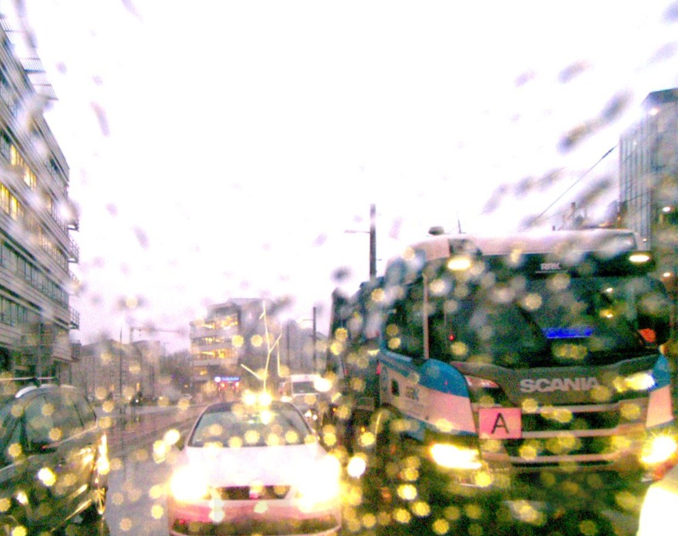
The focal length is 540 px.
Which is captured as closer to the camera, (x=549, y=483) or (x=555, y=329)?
(x=549, y=483)

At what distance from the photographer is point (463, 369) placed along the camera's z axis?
552cm

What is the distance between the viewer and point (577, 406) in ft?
17.6

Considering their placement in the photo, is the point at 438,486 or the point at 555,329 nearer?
the point at 438,486

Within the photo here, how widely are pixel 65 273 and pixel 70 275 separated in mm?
1728

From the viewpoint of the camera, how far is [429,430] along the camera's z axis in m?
5.36

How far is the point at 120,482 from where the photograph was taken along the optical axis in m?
9.26

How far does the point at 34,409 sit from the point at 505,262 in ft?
15.9

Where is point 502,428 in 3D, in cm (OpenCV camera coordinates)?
(148, 149, 520)

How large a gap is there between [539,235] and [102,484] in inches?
225

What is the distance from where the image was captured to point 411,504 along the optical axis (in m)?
5.54

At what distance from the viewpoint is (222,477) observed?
488 cm

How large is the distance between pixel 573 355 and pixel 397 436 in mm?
1875

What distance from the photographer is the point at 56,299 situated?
133 ft

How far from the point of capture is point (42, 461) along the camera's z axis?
161 inches

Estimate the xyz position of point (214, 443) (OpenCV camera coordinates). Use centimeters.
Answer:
(-185, 257, 766)

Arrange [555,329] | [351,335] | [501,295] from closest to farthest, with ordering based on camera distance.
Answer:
[555,329] < [501,295] < [351,335]

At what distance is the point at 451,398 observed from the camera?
5284 mm

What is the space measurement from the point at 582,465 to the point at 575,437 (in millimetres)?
277

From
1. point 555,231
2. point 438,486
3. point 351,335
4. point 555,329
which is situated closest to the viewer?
point 438,486

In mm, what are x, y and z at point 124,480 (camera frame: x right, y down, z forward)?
(-4127, 4001, 9383)

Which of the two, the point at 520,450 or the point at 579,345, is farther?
the point at 579,345

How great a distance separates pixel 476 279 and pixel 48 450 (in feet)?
14.7
